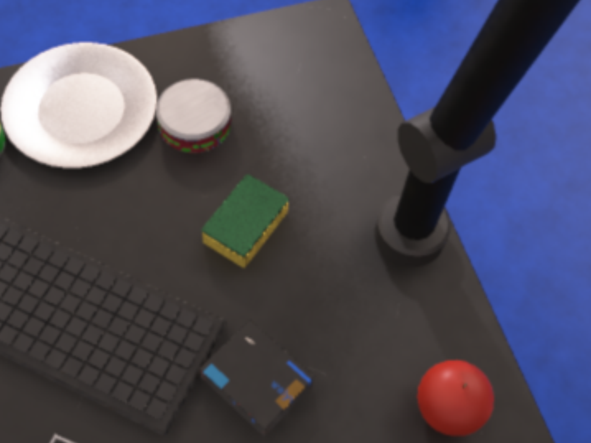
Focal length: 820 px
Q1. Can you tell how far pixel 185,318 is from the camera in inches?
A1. 32.5in.

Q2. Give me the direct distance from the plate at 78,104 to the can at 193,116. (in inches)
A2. 5.8in.

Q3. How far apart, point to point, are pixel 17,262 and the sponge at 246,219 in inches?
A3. 9.6in.

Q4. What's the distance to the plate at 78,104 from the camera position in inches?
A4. 37.9in.

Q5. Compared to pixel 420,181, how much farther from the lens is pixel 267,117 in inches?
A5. 7.9in.

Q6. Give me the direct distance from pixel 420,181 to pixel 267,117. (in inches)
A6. 10.5in.

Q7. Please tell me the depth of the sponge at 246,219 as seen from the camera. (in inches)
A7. 34.2in.

